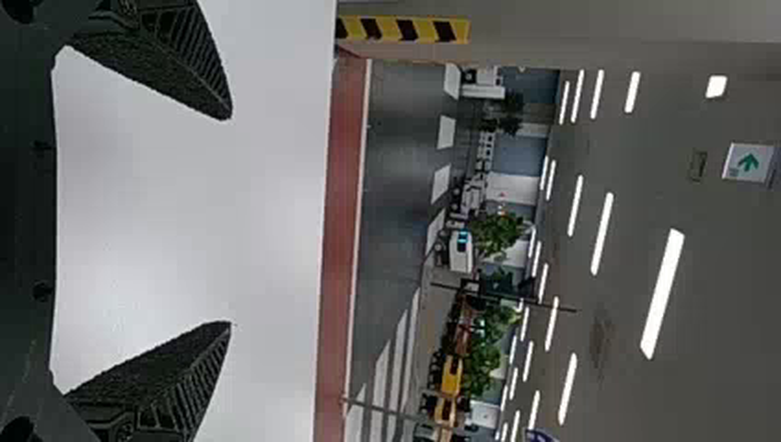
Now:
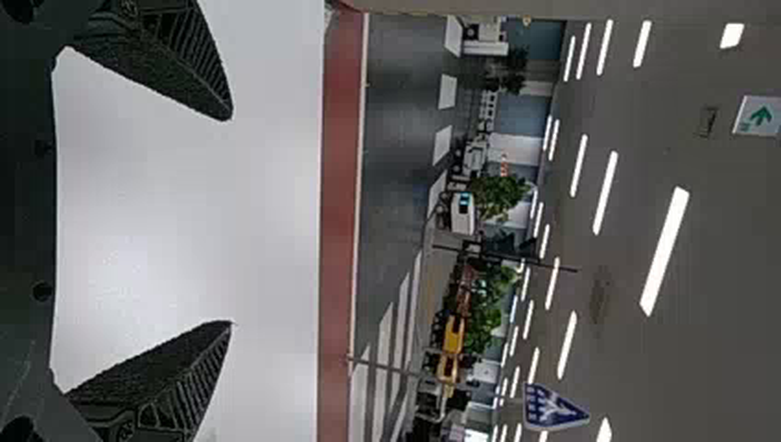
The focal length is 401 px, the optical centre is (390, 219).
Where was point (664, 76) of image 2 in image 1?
[655, 121]
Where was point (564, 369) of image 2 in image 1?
[565, 414]
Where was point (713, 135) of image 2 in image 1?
[705, 179]
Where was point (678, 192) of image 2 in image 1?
[674, 234]
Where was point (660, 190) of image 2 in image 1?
[656, 232]
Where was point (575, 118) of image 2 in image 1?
[571, 160]
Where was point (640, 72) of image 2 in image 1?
[631, 117]
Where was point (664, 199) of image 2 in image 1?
[660, 241]
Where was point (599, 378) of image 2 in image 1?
[602, 424]
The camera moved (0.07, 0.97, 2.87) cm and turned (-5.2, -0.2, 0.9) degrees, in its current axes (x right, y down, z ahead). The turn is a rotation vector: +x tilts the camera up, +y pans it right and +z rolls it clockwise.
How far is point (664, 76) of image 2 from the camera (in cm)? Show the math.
Same point in image 1: (655, 121)
Lens distortion: small
Corrected for the turn = (655, 121) rotated by (5.2, 0.2, -0.9) degrees = (662, 77)
Shift in x = 662 - 664 = -2 px, too small to triangulate
Estimated depth ≈ 444.3 cm
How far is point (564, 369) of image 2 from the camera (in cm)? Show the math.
Same point in image 1: (565, 414)
Lens distortion: small
Corrected for the turn = (565, 414) rotated by (5.2, 0.2, -0.9) degrees = (563, 368)
Shift in x = 563 - 564 = -1 px, too small to triangulate
Estimated depth ≈ 679.9 cm
